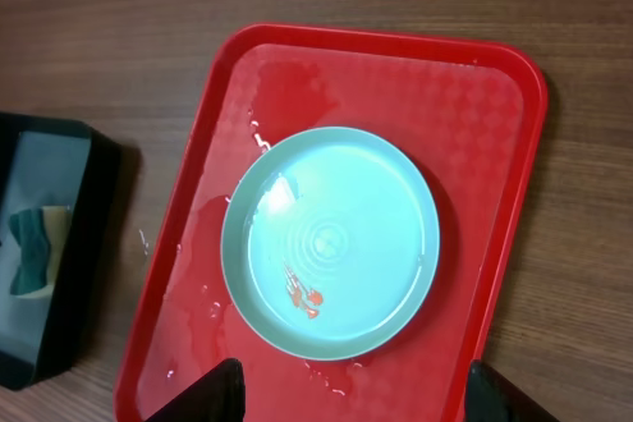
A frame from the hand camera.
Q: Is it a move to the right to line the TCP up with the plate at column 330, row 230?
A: nope
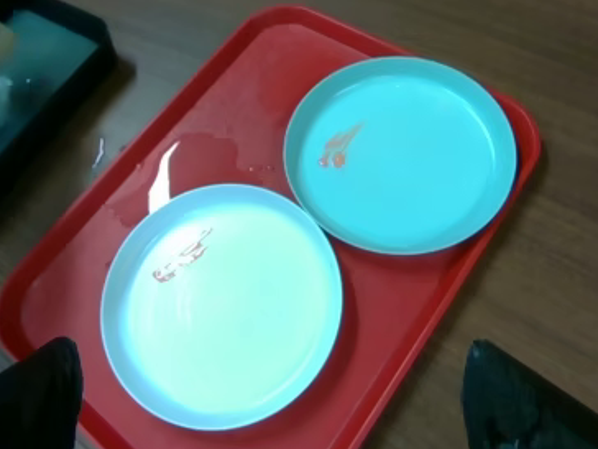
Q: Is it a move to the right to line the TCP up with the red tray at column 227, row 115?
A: nope
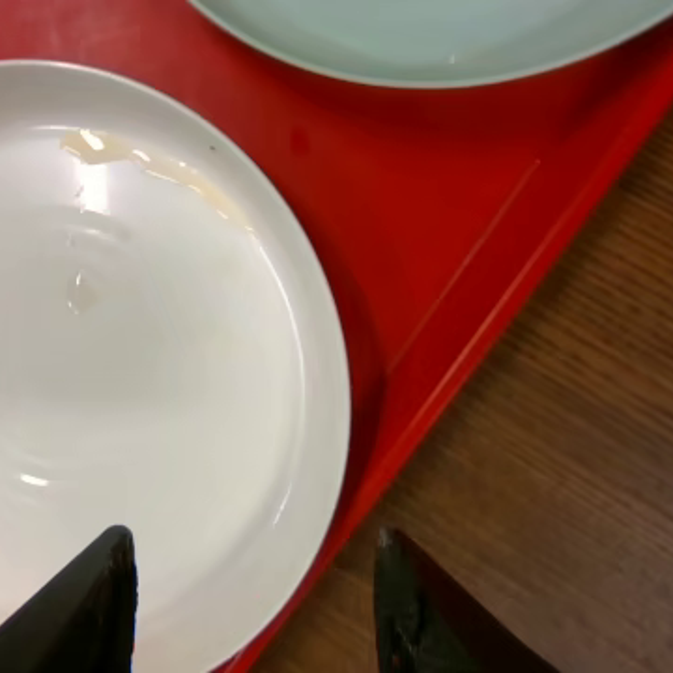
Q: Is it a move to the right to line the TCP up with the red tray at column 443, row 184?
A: yep
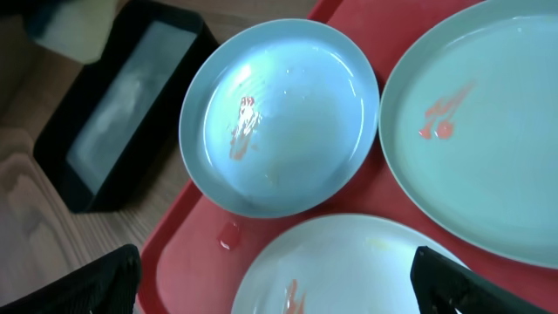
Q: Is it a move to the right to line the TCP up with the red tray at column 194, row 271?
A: nope
